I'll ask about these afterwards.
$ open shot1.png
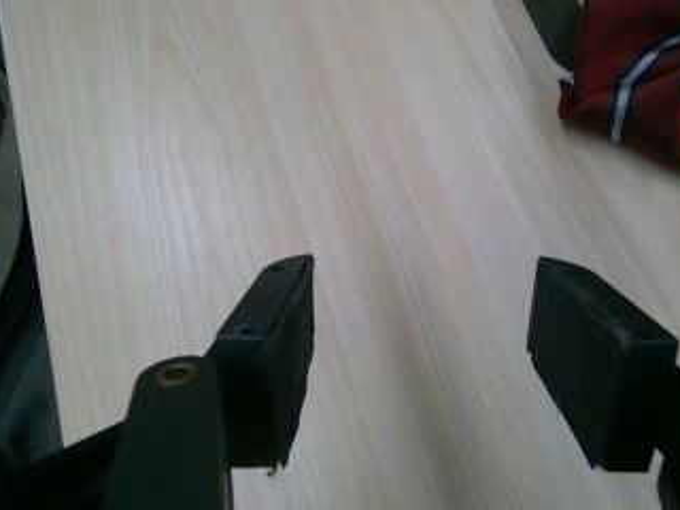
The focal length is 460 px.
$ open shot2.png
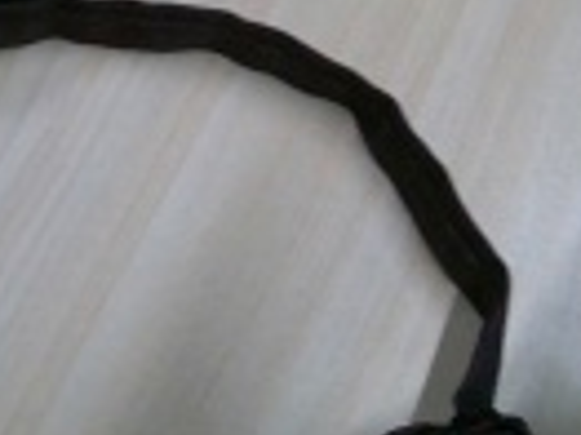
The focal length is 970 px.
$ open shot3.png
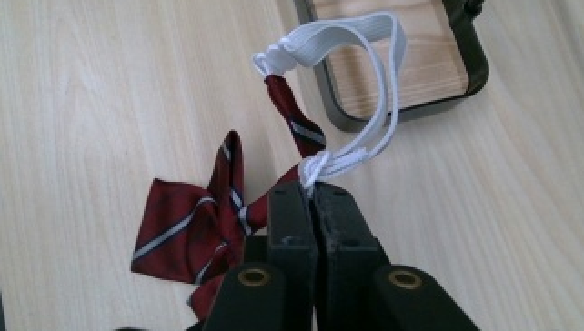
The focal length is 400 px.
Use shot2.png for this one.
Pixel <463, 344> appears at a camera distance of 195 millimetres.
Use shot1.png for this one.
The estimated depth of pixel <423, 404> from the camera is 162 millimetres.
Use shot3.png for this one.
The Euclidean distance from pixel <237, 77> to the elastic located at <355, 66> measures 79 millimetres.
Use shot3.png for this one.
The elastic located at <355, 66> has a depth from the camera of 267 millimetres.
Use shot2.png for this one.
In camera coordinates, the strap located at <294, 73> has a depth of 209 millimetres.
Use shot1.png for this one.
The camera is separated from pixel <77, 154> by 203 millimetres.
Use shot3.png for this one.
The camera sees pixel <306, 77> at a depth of 272 millimetres.
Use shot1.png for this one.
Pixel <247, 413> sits 75 millimetres from the camera.
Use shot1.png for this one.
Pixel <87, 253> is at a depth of 191 millimetres.
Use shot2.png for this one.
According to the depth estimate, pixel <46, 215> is 185 millimetres from the camera.
